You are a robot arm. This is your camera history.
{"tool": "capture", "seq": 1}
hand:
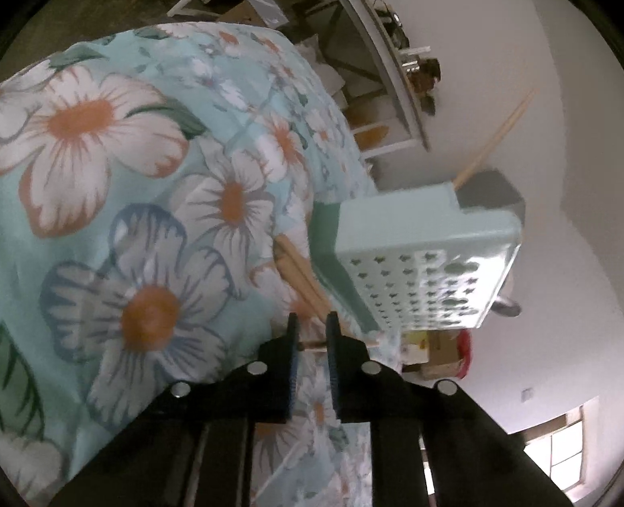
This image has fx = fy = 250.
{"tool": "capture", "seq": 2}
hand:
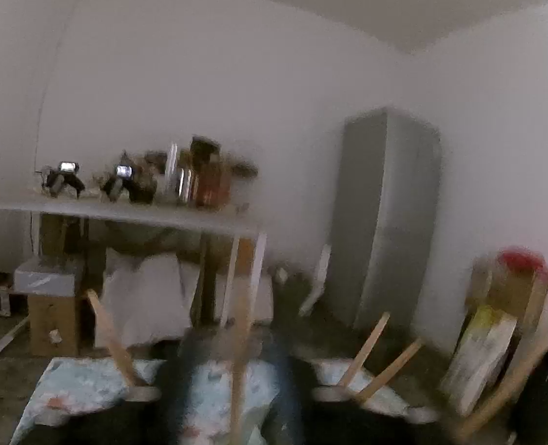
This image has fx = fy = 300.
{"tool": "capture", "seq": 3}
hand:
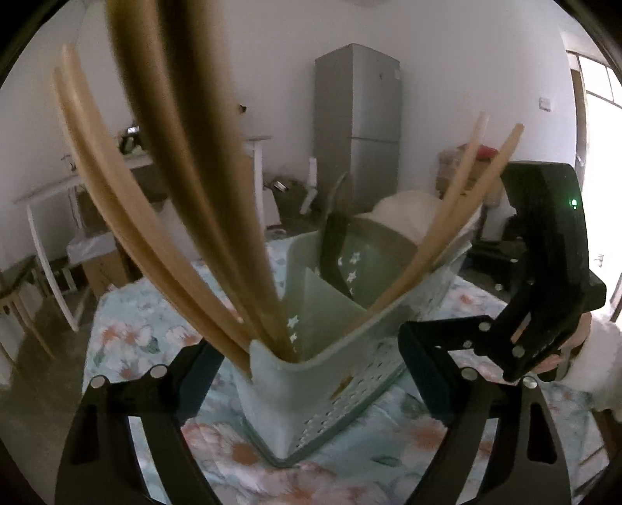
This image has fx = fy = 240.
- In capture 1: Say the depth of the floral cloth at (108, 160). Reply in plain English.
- Measured from the camera, the floral cloth at (108, 160) is 0.048 metres away.
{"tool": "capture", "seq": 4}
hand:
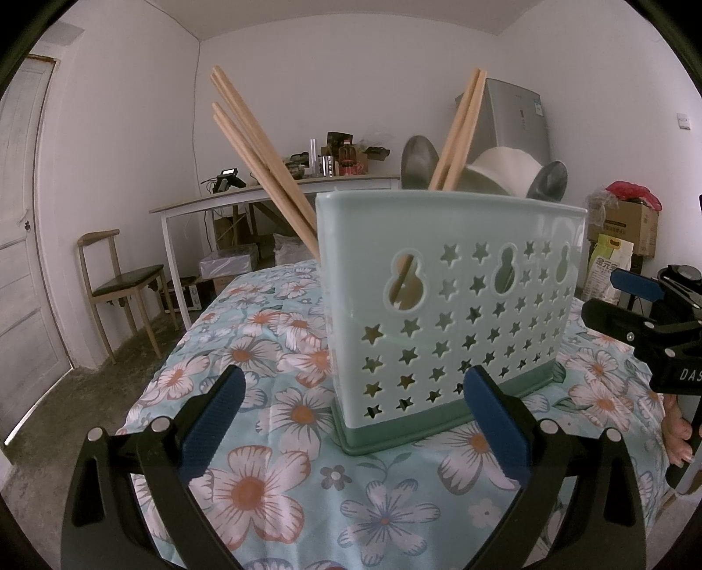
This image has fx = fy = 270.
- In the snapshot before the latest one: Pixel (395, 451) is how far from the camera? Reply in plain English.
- In camera coordinates, pixel (395, 451) has a depth of 0.138 metres.
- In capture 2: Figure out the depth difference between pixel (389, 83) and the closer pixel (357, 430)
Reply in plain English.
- The distance from the camera to pixel (389, 83) exceeds that to pixel (357, 430) by 2.551 metres.
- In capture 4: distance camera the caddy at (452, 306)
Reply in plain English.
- From the lens, the caddy at (452, 306) is about 0.120 metres away.
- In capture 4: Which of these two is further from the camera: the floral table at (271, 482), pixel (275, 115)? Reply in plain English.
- Ranking the floral table at (271, 482) and pixel (275, 115) by depth, the farther comes out as pixel (275, 115).
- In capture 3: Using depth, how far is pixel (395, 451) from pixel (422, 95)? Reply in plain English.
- The distance from pixel (395, 451) to pixel (422, 95) is 2.502 metres.
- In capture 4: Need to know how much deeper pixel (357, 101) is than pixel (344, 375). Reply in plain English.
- Relative to pixel (344, 375), pixel (357, 101) is further back by 1.849 metres.
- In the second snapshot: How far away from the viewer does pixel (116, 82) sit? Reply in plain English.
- Pixel (116, 82) lies at roughly 1.943 metres from the camera.
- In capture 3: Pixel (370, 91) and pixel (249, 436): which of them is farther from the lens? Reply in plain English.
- As for pixel (370, 91) and pixel (249, 436), the farther away is pixel (370, 91).
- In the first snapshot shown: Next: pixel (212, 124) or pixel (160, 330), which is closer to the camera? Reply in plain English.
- Of pixel (212, 124) and pixel (160, 330), the shallower in depth is pixel (160, 330).
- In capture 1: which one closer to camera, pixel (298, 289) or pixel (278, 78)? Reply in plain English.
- Looking at pixel (298, 289) and pixel (278, 78), what sits nearer the lens is pixel (298, 289).
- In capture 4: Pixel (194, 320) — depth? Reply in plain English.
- The depth of pixel (194, 320) is 1.582 metres.
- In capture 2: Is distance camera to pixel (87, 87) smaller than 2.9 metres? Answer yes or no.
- Yes.
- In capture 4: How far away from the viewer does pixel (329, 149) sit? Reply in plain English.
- Along the camera's viewing axis, pixel (329, 149) is 1.825 metres out.
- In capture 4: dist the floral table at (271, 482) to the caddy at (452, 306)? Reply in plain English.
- In the real scene, the floral table at (271, 482) and the caddy at (452, 306) are separated by 0.130 metres, point to point.
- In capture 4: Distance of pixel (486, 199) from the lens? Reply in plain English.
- The camera's distance to pixel (486, 199) comes out to 0.106 metres.
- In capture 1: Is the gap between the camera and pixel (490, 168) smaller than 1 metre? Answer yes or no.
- No.
